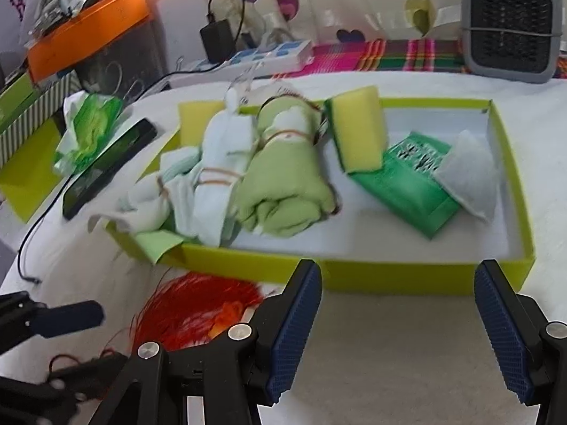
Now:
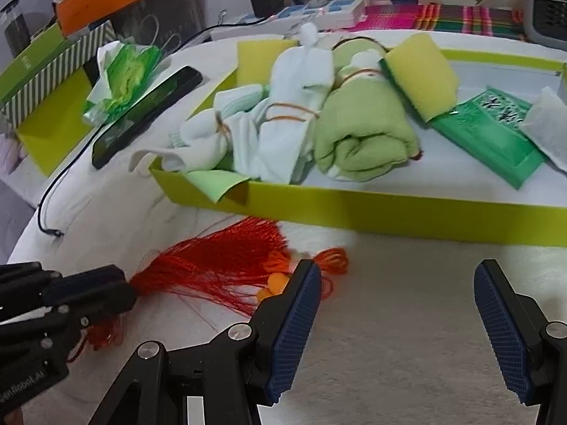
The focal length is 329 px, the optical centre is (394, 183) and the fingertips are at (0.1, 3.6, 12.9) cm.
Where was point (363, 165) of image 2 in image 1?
[283, 224]
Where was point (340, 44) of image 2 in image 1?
[266, 103]
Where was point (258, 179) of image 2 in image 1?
[194, 239]
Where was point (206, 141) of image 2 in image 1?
[150, 204]
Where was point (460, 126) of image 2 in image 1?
[376, 179]
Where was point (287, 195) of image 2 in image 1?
[215, 256]
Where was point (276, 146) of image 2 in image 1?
[207, 209]
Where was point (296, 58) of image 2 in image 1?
[223, 124]
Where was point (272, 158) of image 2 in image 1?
[204, 220]
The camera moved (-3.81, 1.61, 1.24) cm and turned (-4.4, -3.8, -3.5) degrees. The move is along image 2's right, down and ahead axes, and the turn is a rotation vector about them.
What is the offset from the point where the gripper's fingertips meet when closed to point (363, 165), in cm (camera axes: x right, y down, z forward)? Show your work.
Same point in image 1: (283, 224)
Lens distortion: too large to triangulate
Estimated depth ~ 17.6 cm
Right of the camera = (x - centre x) * depth / focal length = (363 - 394) * 17.6 / 329 = -1.7 cm
Down from the camera = (y - centre y) * depth / focal length = (165 - 183) * 17.6 / 329 = -1.0 cm
From the fingertips = (right, down, depth) - fingertips = (-1.7, -1.0, 17.6) - (0.1, 3.6, 12.9) = (-1.8, -4.6, 4.7) cm
Is that point where the fingertips would close? no
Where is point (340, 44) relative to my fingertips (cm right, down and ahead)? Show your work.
Same point in image 1: (266, 103)
Lens distortion: too large to triangulate
Estimated depth ~ 22.4 cm
Right of the camera ~ -4.0 cm
Down from the camera ~ -10.2 cm
From the fingertips = (right, down, depth) - fingertips = (-4.0, -10.2, 22.4) - (0.1, 3.6, 12.9) = (-4.1, -13.8, 9.5) cm
Is that point where the fingertips would close? no
